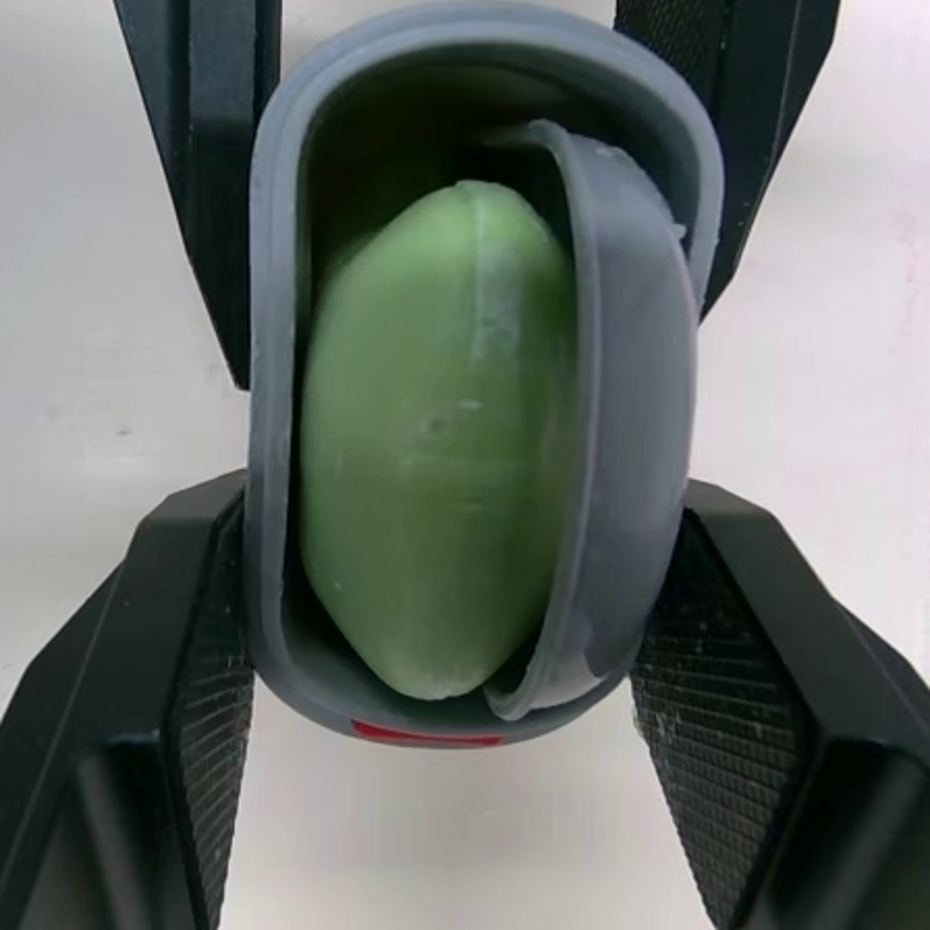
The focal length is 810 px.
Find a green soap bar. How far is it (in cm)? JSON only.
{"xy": [445, 434], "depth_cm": 6.3}
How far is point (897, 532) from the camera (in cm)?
16.0
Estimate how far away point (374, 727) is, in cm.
7.6
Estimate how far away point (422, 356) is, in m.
0.063
